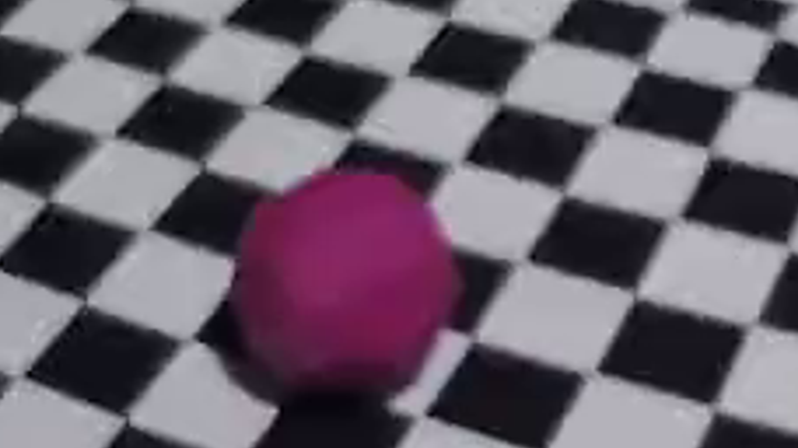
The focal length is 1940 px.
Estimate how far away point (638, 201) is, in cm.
33.2
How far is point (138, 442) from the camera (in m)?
0.28
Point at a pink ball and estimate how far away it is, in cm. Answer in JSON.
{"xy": [344, 278], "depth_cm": 27.2}
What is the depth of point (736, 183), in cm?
33.7
